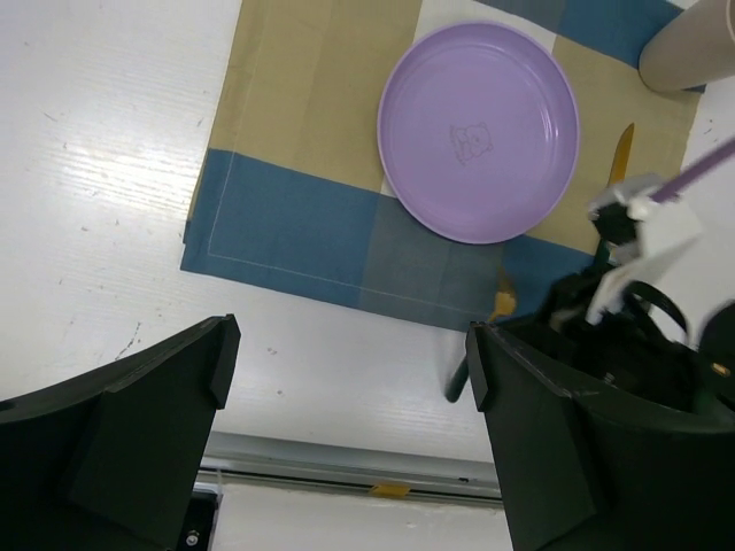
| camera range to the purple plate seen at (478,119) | 43.0 cm. |
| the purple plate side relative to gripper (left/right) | Right. |
